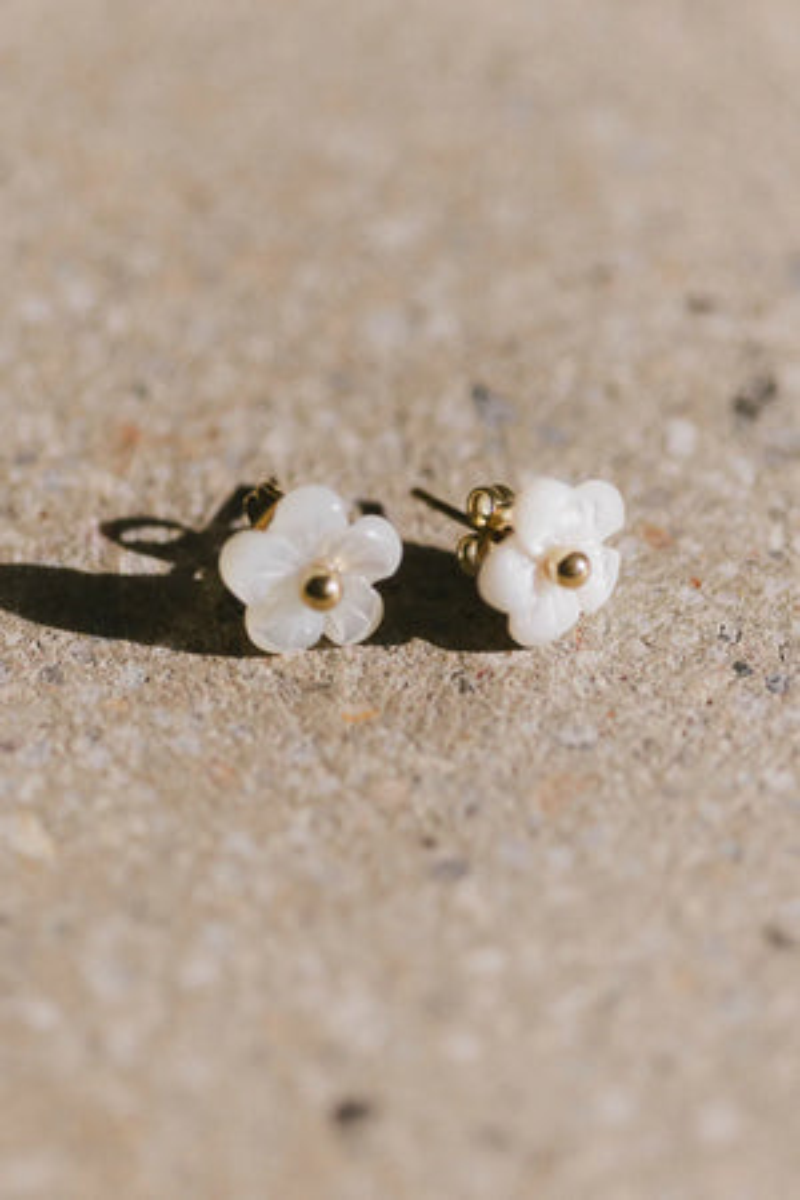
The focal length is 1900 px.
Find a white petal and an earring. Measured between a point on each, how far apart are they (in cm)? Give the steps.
White petal: at (257, 564), depth ≈ 10.8 cm
Earring: at (540, 550), depth ≈ 10.9 cm
Difference in the image plane ≈ 1.6 cm
Depth difference = 10.9 - 10.8 = 0.1 cm
Total distance = sqrt(difference in the image plane^2 + depth difference^2) = sqrt(1.6^2 + 0.1^2) = 1.6 cm
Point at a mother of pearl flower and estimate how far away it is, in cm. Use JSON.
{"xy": [310, 572], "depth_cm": 10.8}
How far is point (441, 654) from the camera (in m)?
0.112
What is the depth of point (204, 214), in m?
0.139
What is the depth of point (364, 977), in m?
0.097
